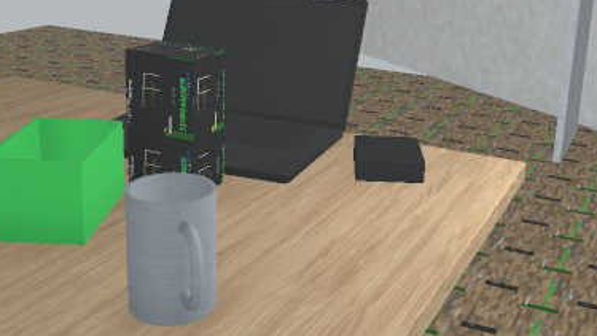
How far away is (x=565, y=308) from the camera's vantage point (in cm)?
237.7

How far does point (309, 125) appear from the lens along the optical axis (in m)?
1.18

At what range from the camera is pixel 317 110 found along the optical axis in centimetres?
117.8

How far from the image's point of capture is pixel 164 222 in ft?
2.07

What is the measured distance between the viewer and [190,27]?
126.7cm

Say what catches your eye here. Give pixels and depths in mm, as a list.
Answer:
- laptop [273,72]: 1210 mm
- mug [169,246]: 637 mm
- box [387,160]: 983 mm
- bin [51,187]: 782 mm

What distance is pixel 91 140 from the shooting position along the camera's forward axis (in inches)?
36.16

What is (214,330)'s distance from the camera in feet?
2.15

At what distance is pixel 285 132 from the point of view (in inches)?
44.82
